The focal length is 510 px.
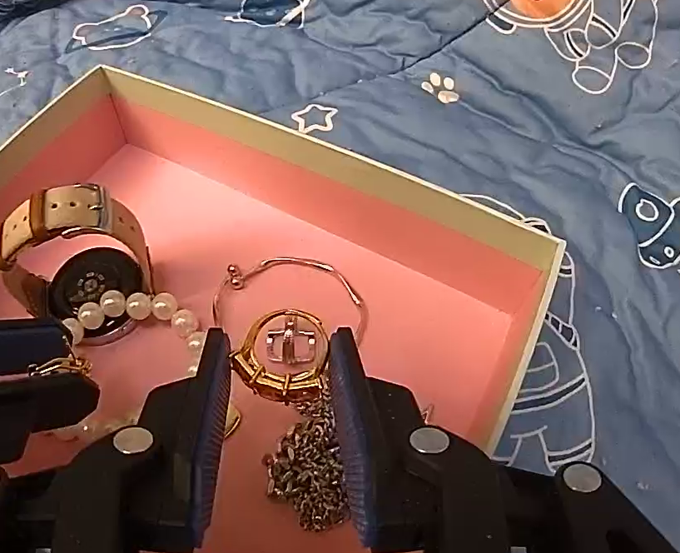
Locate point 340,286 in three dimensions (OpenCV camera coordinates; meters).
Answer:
(0.000, 0.004, 0.193)

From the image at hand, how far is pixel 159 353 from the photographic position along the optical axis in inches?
6.90

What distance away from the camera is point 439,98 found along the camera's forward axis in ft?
0.81

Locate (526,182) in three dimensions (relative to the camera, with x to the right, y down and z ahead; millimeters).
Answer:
(87, -41, 223)

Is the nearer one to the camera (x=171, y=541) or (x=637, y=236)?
(x=171, y=541)

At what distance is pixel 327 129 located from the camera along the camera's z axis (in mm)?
233

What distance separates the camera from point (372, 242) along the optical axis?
0.20 metres

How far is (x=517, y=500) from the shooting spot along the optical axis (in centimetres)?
7.6

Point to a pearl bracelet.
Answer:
(136, 311)

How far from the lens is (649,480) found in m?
0.15

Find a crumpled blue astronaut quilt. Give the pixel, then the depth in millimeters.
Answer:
(612, 7), 205 millimeters

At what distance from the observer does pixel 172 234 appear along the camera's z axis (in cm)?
20.2

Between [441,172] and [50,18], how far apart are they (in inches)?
10.93

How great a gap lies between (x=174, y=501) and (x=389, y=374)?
0.11m

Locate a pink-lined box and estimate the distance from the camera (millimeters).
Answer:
[362, 173], 169 millimeters

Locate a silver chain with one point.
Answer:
(312, 465)

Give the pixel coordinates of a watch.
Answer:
[77, 248]

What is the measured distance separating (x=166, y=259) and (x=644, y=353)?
7.74 inches

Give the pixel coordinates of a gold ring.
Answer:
(279, 365)

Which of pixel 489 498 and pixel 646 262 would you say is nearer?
pixel 489 498

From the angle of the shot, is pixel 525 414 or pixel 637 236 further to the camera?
pixel 637 236

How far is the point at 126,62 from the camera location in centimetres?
25.7

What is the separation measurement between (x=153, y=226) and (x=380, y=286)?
0.10m
